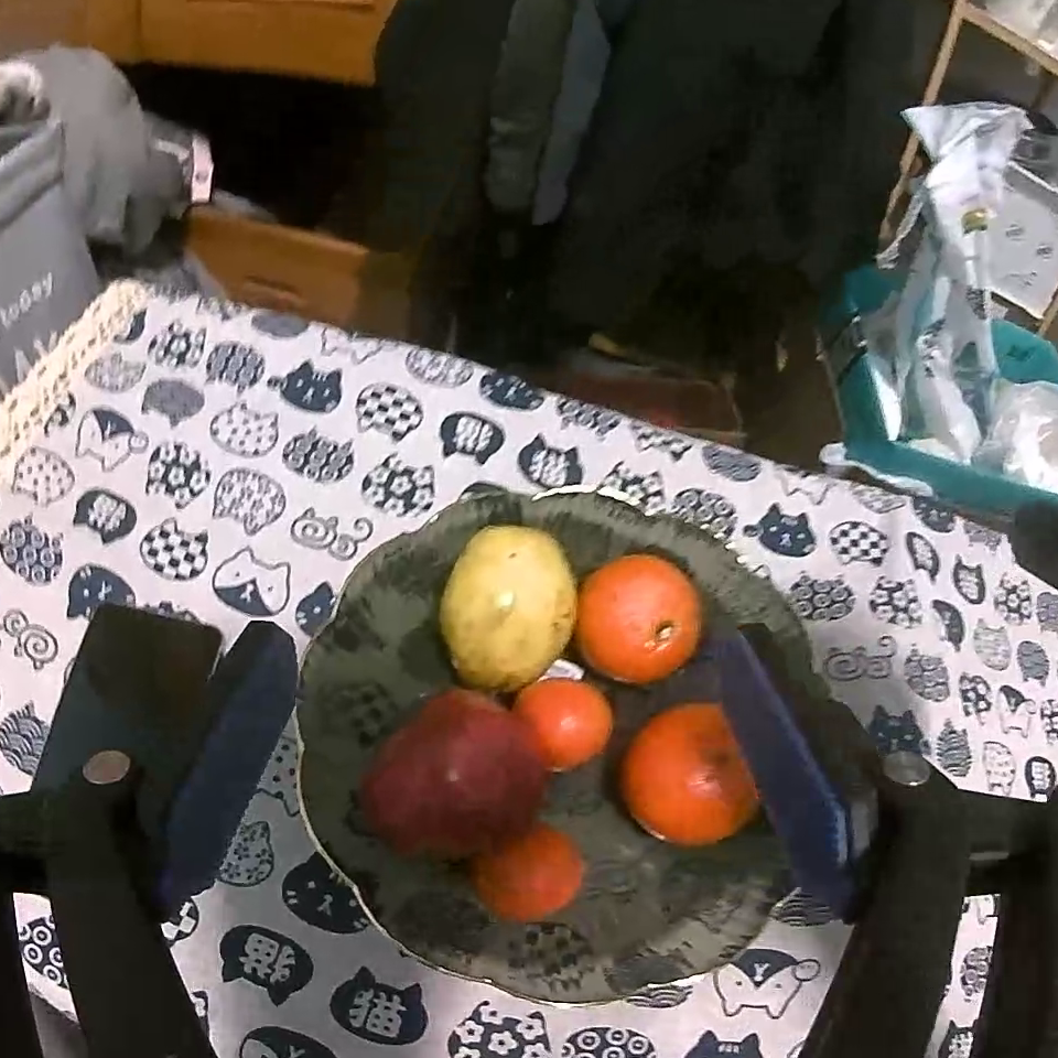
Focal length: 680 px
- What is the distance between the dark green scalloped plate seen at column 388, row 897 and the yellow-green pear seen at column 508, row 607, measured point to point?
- 0.139 metres
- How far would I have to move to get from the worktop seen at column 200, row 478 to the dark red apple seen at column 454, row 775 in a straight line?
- 0.234 metres
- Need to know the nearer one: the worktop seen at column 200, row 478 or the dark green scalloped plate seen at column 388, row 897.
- the dark green scalloped plate
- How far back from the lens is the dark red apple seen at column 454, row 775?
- 0.229 metres
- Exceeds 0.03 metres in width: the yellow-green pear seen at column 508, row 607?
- yes
